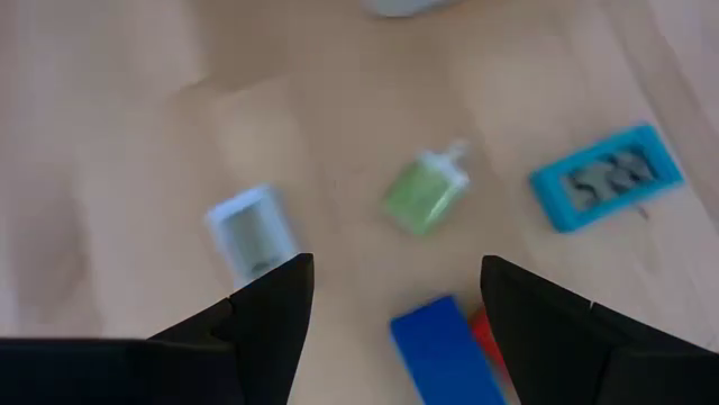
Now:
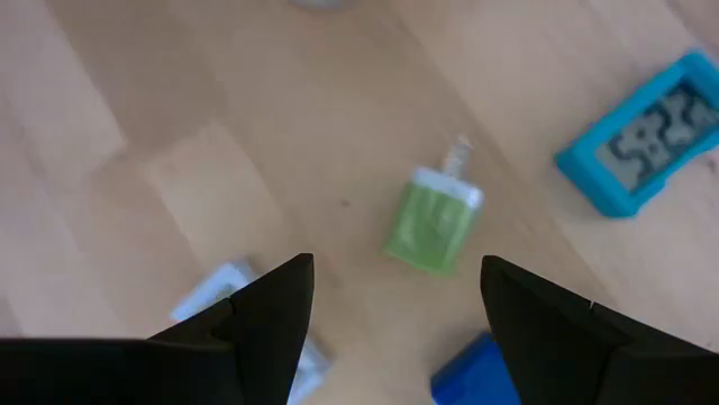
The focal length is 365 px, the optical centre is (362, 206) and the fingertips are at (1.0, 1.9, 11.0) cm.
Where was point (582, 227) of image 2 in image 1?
[536, 233]
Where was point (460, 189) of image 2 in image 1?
[451, 171]
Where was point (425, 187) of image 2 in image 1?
[426, 163]
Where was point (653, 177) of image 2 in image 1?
[596, 207]
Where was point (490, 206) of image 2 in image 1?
[471, 197]
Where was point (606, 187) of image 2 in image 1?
[560, 205]
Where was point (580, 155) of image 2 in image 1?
[547, 177]
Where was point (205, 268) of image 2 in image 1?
[235, 190]
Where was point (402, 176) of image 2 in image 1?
[410, 157]
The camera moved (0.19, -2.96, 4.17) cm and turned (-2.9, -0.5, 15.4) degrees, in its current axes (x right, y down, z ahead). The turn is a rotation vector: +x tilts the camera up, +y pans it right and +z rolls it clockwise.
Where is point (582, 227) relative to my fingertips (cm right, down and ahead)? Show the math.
Match in image 1: (536, 233)
Lens distortion: small
With the camera's turn undone = (536, 233) rotated by (2.9, 0.5, -15.4) degrees = (538, 167)
Parallax in y = 167 - 227 = -60 px
Pixels from centre = 167 - 206 = -39 px
Depth = (focal length * move down - pixels from centre * move ahead) / parallax = (365 * (-2.96) - (-39) * 4.17) / (-60) = (-1080.4 - (-162.63)) / (-60) = -917.77 / (-60) = 15.3 cm
Right of the camera = (x - centre x) * depth / focal length = (582 - 362) * 15.3 / 365 = 9.2 cm
Down from the camera = (y - centre y) * depth / focal length = (227 - 206) * 15.3 / 365 = 0.9 cm
From the fingertips = (right, down, depth) - fingertips = (9.2, 0.9, 15.3) - (1.0, 1.9, 11.0) = (8.2, -1.0, 4.3) cm
Between the fingers? no
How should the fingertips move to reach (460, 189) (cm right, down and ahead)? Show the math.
Match in image 1: (451, 171)
Lens distortion: small
With the camera's turn undone = (451, 171) rotated by (2.9, 0.5, -15.4) degrees = (440, 129)
Parallax in y = 129 - 189 = -60 px
Pixels from centre = 129 - 206 = -77 px
Depth = (focal length * move down - pixels from centre * move ahead) / parallax = (365 * (-2.96) - (-77) * 4.17) / (-60) = (-1080.4 - (-321.09)) / (-60) = -759.31 / (-60) = 12.7 cm
Right of the camera = (x - centre x) * depth / focal length = (460 - 362) * 12.7 / 365 = 3.4 cm
Down from the camera = (y - centre y) * depth / focal length = (189 - 206) * 12.7 / 365 = -0.6 cm
From the fingertips = (right, down, depth) - fingertips = (3.4, -0.6, 12.7) - (1.0, 1.9, 11.0) = (2.4, -2.5, 1.7) cm
Between the fingers? no
